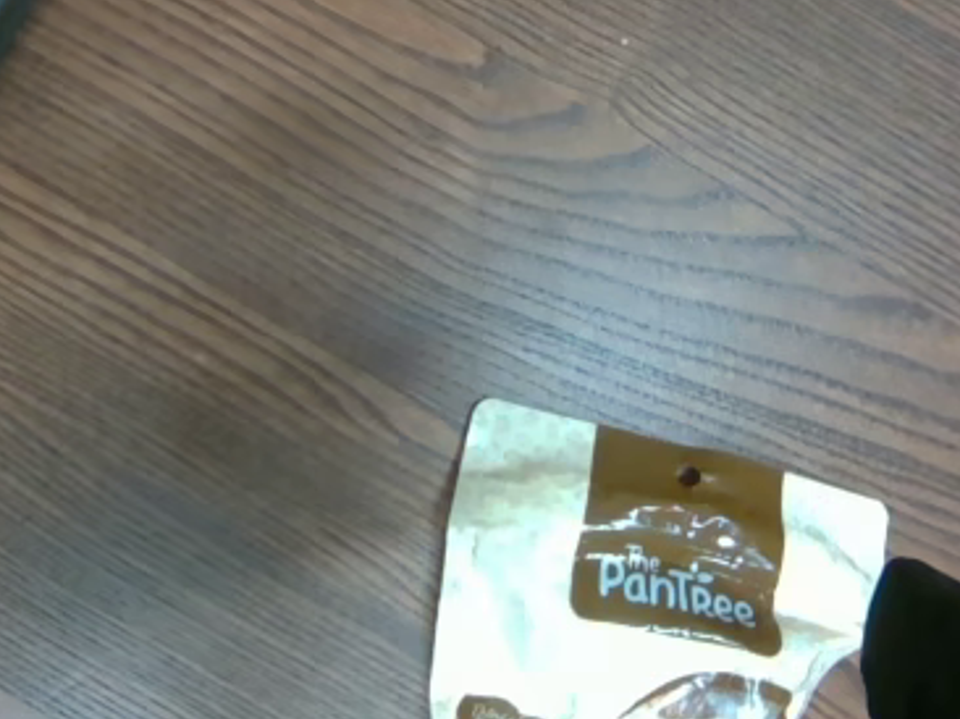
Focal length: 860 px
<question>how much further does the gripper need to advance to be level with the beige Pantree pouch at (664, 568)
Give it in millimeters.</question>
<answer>About 144 mm.</answer>
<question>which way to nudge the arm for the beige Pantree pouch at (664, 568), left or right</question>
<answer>Right.</answer>
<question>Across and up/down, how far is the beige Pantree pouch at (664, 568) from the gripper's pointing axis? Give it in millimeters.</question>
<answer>88 mm right, 130 mm down.</answer>
